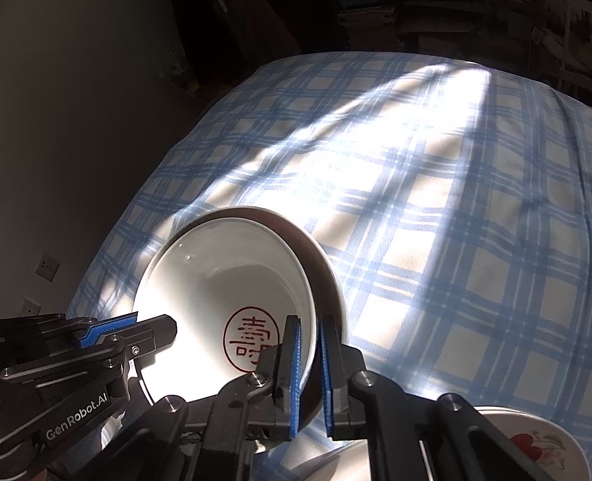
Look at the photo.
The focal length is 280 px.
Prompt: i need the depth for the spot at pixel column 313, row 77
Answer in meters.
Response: 0.339 meters

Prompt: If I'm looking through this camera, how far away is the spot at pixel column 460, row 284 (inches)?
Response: 5.9 inches

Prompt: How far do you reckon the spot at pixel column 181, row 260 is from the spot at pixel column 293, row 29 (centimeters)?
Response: 98.8 centimeters

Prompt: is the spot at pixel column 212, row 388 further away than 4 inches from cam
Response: yep

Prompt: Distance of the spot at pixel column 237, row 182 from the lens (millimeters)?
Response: 265 millimeters

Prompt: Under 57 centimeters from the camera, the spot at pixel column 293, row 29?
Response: nope

